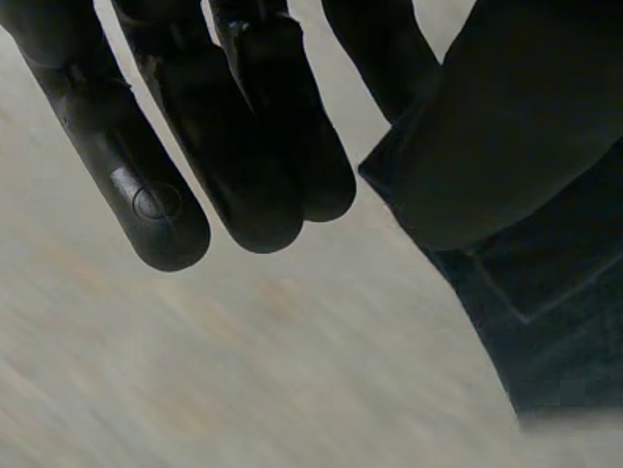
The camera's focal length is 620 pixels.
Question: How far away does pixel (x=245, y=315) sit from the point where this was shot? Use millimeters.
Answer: Its depth is about 671mm.

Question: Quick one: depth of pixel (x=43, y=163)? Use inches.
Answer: It's about 28.0in away.

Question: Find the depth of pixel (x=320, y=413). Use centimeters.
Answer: I'd estimate 65.5cm.

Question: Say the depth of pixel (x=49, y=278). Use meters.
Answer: Pixel (x=49, y=278) sits about 0.707m away.

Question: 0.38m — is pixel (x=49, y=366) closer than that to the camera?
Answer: No

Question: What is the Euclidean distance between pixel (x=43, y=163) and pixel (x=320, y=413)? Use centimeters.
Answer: approx 41.7cm

